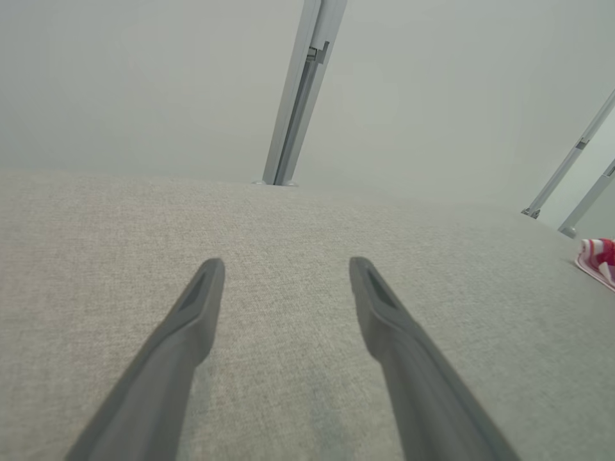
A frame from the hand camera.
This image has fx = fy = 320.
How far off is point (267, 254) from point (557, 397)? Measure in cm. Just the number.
17.1
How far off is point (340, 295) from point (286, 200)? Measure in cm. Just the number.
12.3
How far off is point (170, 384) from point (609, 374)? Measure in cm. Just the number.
25.7
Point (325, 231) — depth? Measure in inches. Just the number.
9.6
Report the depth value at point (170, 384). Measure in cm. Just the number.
6.5
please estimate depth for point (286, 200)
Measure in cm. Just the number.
28.0
